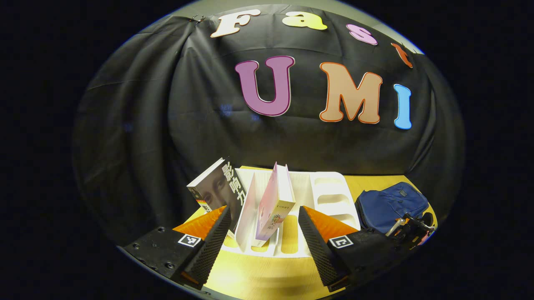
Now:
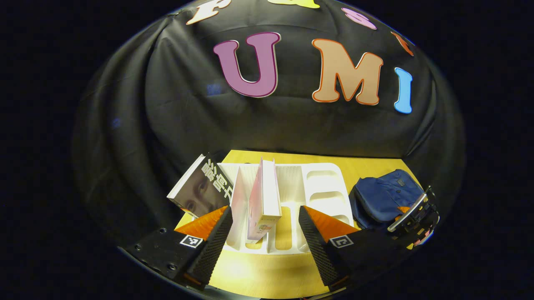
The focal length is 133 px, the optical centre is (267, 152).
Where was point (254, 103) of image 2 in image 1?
[268, 122]
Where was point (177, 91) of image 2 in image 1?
[199, 103]
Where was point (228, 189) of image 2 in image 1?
[241, 193]
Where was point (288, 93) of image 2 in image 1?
[298, 114]
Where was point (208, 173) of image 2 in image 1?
[226, 173]
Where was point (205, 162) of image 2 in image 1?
[225, 163]
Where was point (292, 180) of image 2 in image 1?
[301, 185]
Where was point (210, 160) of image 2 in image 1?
[229, 162]
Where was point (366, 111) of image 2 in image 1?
[368, 130]
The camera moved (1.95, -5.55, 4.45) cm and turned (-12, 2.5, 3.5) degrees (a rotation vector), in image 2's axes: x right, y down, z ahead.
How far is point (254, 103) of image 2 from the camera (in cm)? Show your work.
Same point in image 1: (268, 122)
Lens distortion: too large to triangulate
Estimated depth ≈ 51.8 cm
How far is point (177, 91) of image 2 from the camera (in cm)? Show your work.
Same point in image 1: (199, 103)
Lens distortion: too large to triangulate
Estimated depth ≈ 44.0 cm
